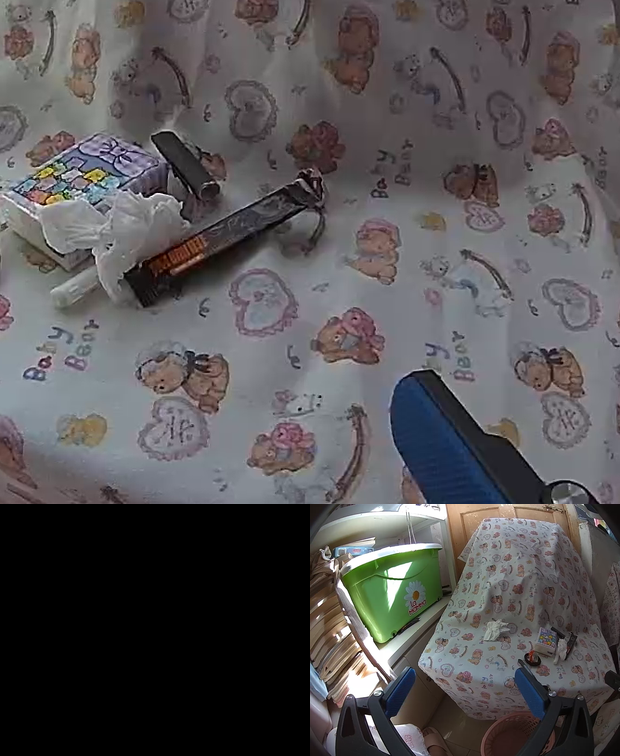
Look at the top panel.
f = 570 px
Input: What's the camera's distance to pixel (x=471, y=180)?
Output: 336 millimeters
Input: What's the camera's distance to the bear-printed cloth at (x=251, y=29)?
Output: 300 millimeters
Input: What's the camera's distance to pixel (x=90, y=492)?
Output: 188 millimeters
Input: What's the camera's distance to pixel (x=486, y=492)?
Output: 82 millimeters
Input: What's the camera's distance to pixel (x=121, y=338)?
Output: 233 millimeters
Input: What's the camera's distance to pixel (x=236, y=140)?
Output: 320 millimeters
